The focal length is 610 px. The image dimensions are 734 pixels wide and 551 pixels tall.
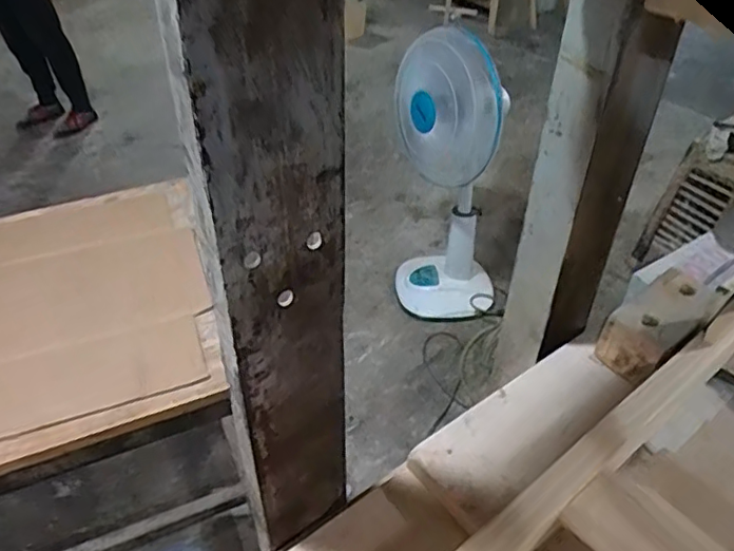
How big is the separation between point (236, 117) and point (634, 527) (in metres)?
0.468

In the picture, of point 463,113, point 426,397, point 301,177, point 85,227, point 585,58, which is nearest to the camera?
point 301,177

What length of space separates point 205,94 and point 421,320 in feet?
5.857

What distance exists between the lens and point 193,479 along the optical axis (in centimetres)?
160.9

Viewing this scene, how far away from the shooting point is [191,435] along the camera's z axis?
1.637 meters

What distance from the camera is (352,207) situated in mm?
2626

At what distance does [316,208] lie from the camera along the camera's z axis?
417mm

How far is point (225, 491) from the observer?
57.77 inches

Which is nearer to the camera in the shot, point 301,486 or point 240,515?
point 301,486

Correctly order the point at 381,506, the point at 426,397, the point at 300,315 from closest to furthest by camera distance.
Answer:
the point at 300,315 < the point at 381,506 < the point at 426,397

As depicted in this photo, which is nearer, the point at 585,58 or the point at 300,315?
the point at 300,315

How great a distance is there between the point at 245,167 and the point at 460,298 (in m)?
1.849

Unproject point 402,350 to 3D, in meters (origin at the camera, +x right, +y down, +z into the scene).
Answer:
(0.116, 0.247, 1.984)

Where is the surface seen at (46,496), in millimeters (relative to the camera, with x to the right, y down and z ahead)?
(-832, 575, 1574)

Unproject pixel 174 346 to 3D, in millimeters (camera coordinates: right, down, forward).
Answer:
(-297, 110, 934)

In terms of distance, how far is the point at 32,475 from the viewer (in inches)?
31.18

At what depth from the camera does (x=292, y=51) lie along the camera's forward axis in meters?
0.339

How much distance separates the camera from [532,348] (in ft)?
2.550

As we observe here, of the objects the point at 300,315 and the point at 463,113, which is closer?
the point at 300,315

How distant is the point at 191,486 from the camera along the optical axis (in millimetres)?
1602

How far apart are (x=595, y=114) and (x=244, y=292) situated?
1.264 feet

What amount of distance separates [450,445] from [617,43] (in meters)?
0.430

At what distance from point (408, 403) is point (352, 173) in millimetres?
1407
